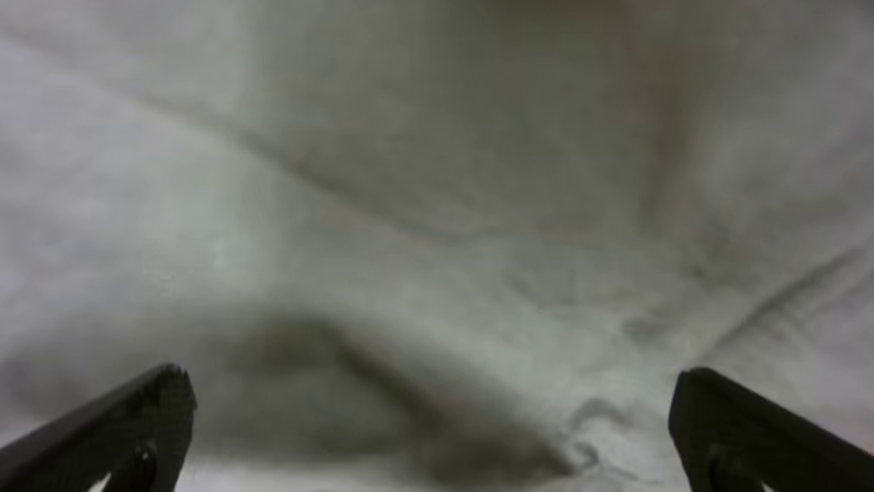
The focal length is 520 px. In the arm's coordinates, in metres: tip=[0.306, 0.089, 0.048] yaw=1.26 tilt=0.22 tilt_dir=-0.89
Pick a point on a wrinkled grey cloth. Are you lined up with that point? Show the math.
Wrinkled grey cloth: pixel (441, 173)
Going straight down, the gripper lands at: (458, 209)
Offset right in the image ≈ -0.005 m
Offset up in the image ≈ 0.012 m
Image right, in the arm's axes = (cos(yaw), sin(yaw)) = (cos(1.26), sin(1.26)) = (0.306, 0.952)
Image up, in the arm's axes = (-sin(yaw), cos(yaw)) = (-0.952, 0.306)
Move = offset right · image right + offset up · image up = -0.005 · (0.306, 0.952) + 0.012 · (-0.952, 0.306) = (-0.013, -0.001) m
New position = tip + move = (0.306, 0.089) + (-0.013, -0.001) = (0.293, 0.088) m
Distance to move = √((-0.013)² + (-0.001)²) = 0.013 m
Lined up (within 0.02 m)? 0.013 < 0.02, so yes
